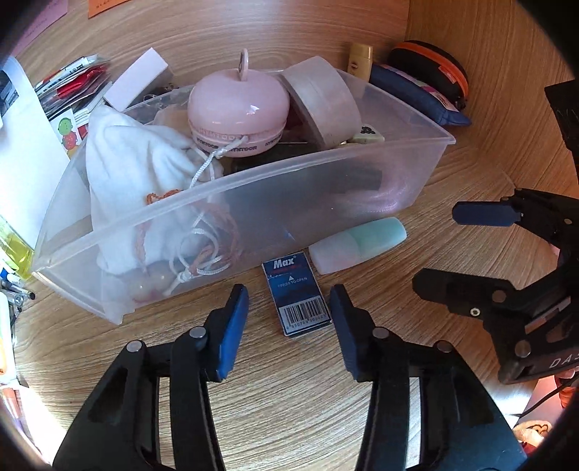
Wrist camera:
[INFO] range to the point at (285, 196) (cm): 9.5
[INFO] range to the point at (139, 232) (cm): 7.2
[INFO] range to the point at (412, 246) (cm): 15.0
[INFO] range to the point at (168, 384) (cm): 9.2
[INFO] range to the point at (321, 75) (cm): 10.7
